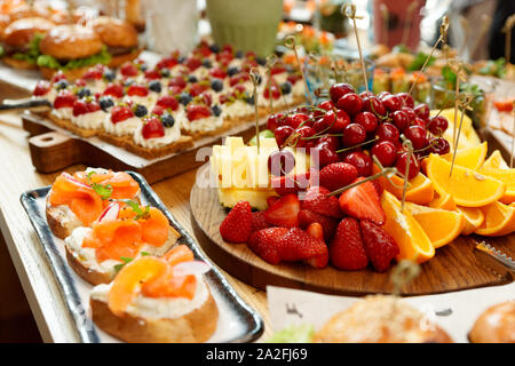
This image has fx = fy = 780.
Query: how wide the fresh strawberry near (348,246) is, in mm? Format: JSON
Result: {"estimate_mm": 28}
Query: how wide would u say the halved strawberry near (363,203) is
Measure in mm. Format: JSON
Result: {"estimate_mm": 32}
Query: Can you estimate how long the fresh strawberry near (348,246) is, in mm? Format: JSON
Result: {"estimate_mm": 45}
Query: Which is closer: the radish slice near (191,268), the orange slice near (464,183)? Format: JSON
Result: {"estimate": "radish slice"}
Query: Along whichever side is longest, how long is the pile of cherries, in mm? Format: JSON
Result: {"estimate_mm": 172}
Query: In the real world, how long is the orange slice near (464,183), in mm? Format: JSON
Result: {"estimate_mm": 74}
Query: Can you estimate how long the radish slice near (191,268) is, in mm? Format: JSON
Result: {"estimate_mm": 29}
